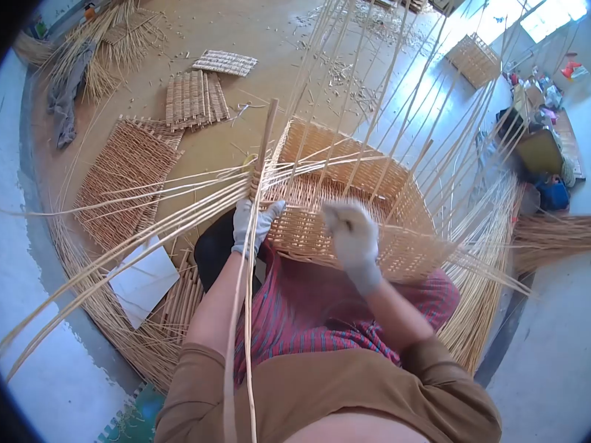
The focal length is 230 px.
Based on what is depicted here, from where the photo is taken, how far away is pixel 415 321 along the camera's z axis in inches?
13.17

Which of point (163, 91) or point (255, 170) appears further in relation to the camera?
point (163, 91)

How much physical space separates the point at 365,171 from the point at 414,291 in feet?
1.846

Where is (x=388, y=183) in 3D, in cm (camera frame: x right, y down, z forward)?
(42.9, -17.5, 97.6)

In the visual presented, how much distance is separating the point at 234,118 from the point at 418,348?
1107 mm

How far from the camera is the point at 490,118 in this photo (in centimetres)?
146.9

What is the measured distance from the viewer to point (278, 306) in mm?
537

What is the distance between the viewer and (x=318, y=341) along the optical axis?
0.452 metres

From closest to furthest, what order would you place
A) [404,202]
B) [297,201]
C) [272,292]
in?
[272,292], [297,201], [404,202]

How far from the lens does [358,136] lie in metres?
1.007

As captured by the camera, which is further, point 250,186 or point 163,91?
point 163,91

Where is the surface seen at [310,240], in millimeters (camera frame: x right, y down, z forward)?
(36, 48, 566)

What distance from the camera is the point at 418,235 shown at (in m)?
0.533

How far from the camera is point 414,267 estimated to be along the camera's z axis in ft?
2.019

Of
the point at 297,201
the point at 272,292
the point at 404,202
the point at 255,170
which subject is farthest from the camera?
the point at 404,202

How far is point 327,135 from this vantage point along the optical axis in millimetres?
838

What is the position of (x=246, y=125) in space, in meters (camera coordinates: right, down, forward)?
(-0.239, -0.453, 0.992)

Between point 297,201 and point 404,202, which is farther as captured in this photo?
point 404,202

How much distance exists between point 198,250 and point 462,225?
1340mm

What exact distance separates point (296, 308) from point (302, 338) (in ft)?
0.452

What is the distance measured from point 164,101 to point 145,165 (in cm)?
39.4

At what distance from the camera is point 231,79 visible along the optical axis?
101.8cm

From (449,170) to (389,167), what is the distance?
60.7cm
